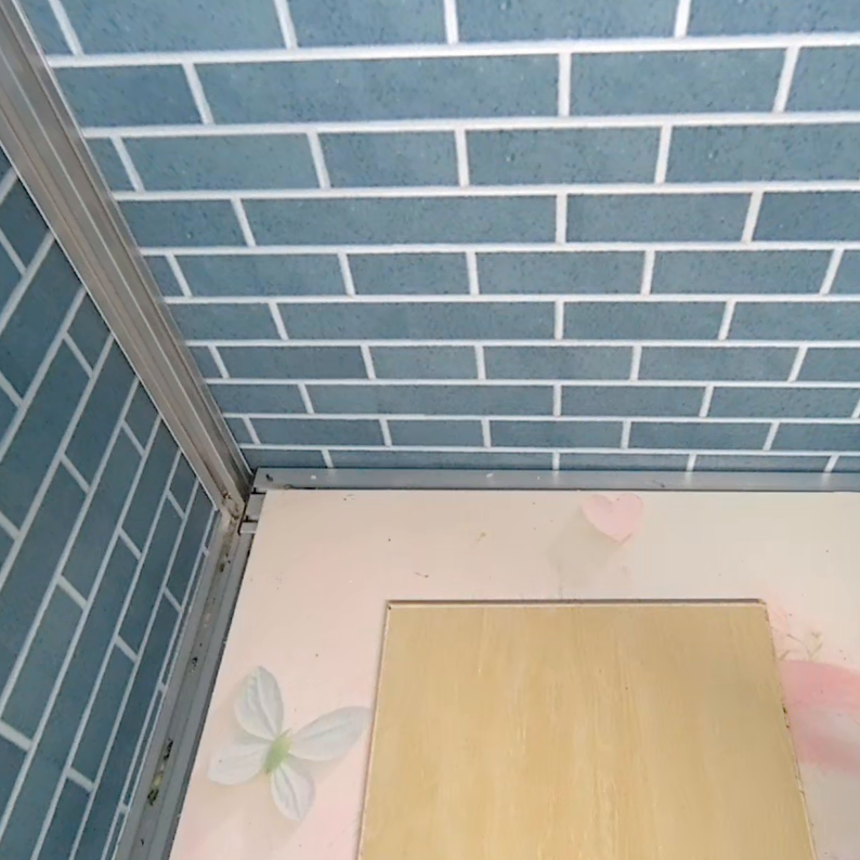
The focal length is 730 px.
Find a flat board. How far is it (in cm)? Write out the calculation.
Location: (570, 797)
Edges: (357, 842), (811, 842)
Size in the image = 811 − 357 = 454 px
True size ≈ 30.1 cm
Distance = focal length × true size / size in the image = 730 × 30.1 / 454 = 48.4 cm
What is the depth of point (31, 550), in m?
0.451
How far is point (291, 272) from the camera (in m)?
0.521
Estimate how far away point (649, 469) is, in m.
0.665
